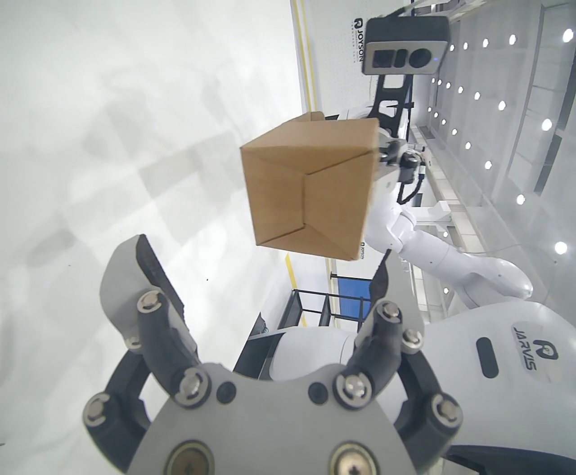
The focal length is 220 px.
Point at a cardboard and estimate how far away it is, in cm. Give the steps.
Location: (308, 173)
Endpoints: (244, 175), (370, 190)
Size in pixels = sqrt((370 - 244)^2 + (190 - 175)^2) = 127 px
Real size: about 8.0 cm
Distance from the camera = focal length * real size / size in pixels = 220 * 8.0 / 127 = 13.9 cm
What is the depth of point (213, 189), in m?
0.294
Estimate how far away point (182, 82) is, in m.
0.232
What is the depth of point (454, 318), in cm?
42.3
